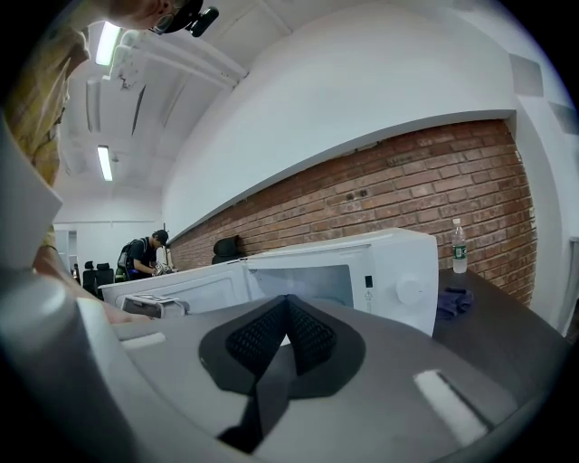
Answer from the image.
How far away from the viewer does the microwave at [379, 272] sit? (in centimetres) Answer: 18.9 cm or so.
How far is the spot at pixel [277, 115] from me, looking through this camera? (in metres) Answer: It's roughly 0.752 m from the lens.
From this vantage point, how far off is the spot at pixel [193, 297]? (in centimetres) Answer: About 26.8 cm.
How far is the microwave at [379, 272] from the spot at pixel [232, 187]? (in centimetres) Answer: Estimated: 111.0 cm.
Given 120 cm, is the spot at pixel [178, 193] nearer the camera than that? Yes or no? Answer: No
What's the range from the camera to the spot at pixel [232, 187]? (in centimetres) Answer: The camera is 102.6 cm from the spot at pixel [232, 187].
